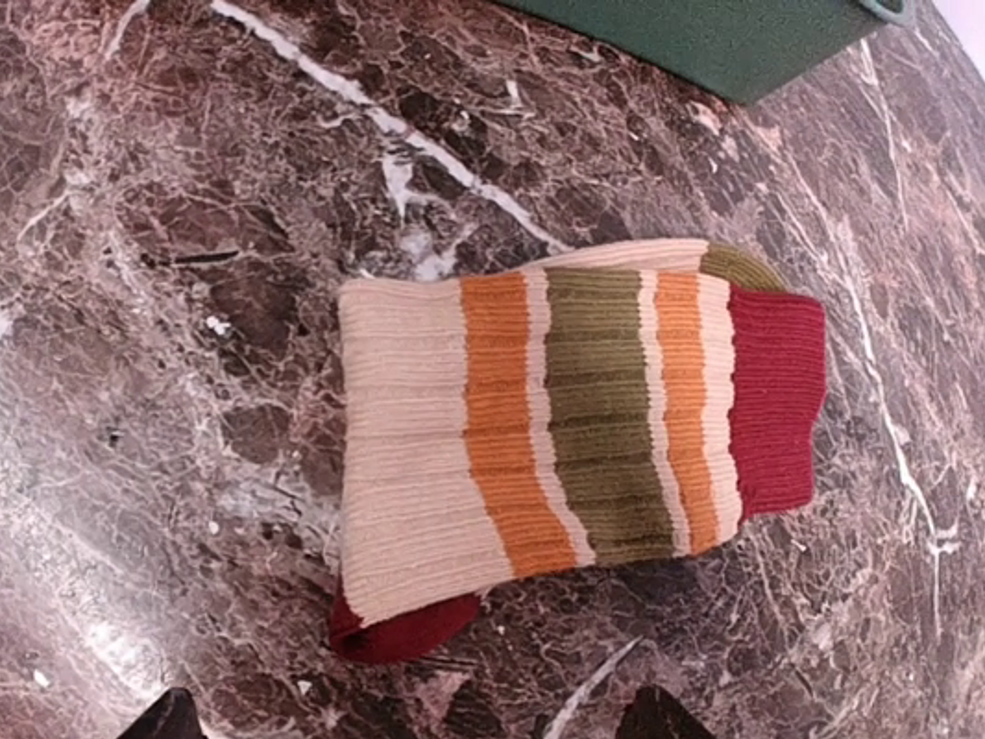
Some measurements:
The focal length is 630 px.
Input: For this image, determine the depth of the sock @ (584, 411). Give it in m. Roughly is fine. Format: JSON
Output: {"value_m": 0.17}
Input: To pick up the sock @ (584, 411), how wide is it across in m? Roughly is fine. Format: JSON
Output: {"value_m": 0.08}
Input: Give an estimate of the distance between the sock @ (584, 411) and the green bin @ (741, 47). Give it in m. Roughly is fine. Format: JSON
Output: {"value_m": 0.14}
